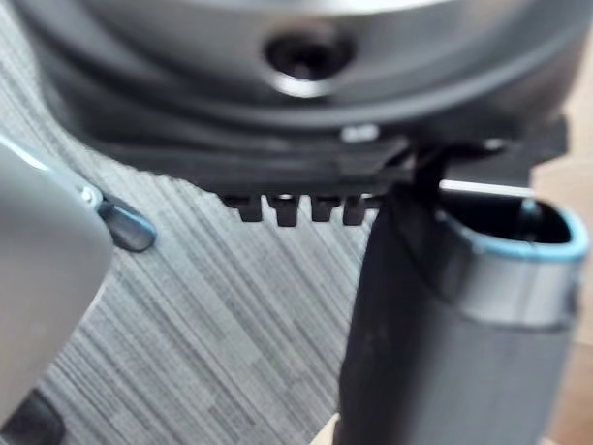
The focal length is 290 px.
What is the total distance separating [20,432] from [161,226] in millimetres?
371

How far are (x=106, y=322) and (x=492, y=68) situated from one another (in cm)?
60.6

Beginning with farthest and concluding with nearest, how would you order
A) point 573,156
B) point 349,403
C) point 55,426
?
point 55,426, point 573,156, point 349,403

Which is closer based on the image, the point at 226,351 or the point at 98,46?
the point at 98,46

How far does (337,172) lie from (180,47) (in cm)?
3.7

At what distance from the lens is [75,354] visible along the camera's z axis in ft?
1.557

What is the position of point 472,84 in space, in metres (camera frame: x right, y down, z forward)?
(0.027, -0.021, 0.045)

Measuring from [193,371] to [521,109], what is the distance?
0.608m

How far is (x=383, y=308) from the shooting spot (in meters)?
0.058

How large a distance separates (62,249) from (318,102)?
0.158 metres

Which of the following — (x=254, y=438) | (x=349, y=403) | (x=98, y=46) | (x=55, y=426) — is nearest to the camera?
(x=98, y=46)

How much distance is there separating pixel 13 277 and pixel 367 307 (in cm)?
14.8

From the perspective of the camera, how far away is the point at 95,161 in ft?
1.704

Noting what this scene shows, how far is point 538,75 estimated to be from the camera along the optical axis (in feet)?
0.144

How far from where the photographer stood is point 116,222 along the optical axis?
507mm

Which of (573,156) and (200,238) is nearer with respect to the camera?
(573,156)

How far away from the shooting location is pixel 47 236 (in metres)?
0.137

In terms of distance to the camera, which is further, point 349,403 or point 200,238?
point 200,238

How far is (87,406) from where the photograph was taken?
468 mm

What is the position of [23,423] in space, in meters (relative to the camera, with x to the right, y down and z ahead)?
(-0.412, 0.302, 0.420)

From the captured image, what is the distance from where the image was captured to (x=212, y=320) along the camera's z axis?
549 millimetres

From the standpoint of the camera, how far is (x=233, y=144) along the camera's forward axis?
2.13 inches

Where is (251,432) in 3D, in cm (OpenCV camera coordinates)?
(-8.9, 41.4, 54.5)
